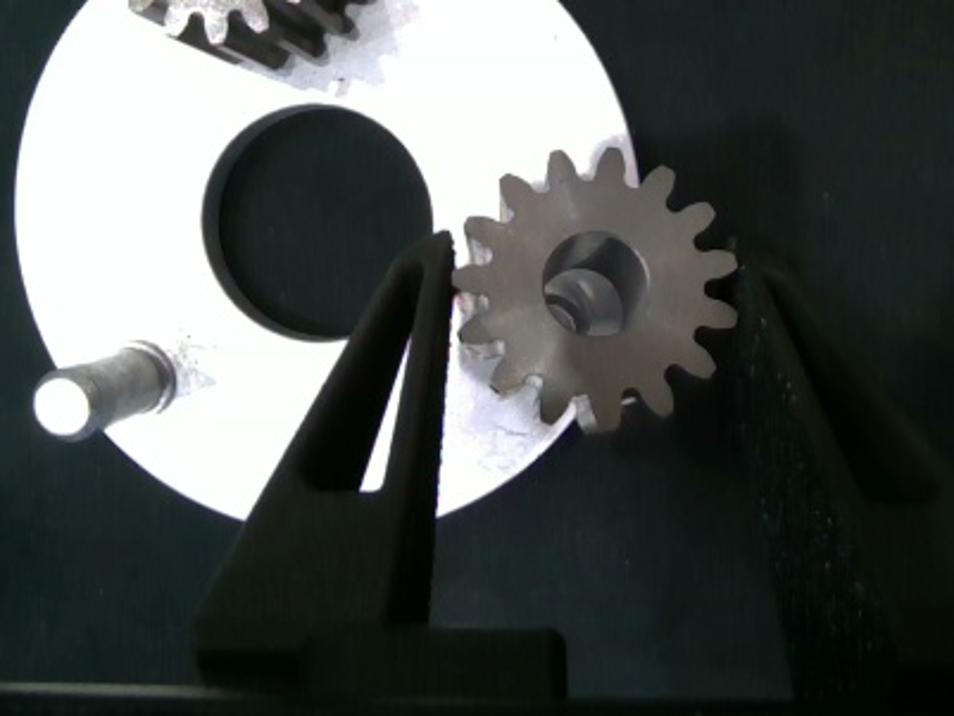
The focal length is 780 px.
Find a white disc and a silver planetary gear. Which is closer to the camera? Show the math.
White disc: at (469, 70), depth ≈ 15.7 cm
Silver planetary gear: at (593, 272), depth ≈ 13.6 cm
Compare the depths: 13.6 < 15.7
Answer: silver planetary gear
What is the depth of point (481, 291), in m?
0.120
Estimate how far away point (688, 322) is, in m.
0.123
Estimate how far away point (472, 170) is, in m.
0.159
